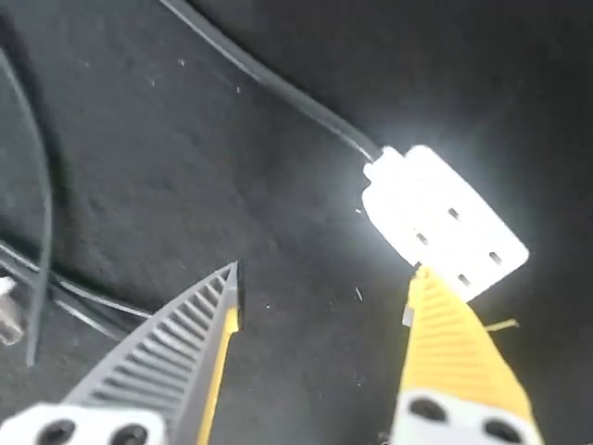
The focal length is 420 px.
depth reading for pixel (334, 238) = 150 mm.
depth reading for the white outlet socket at pixel (445, 222) = 142 mm.
depth reading for pixel (586, 384) = 189 mm.
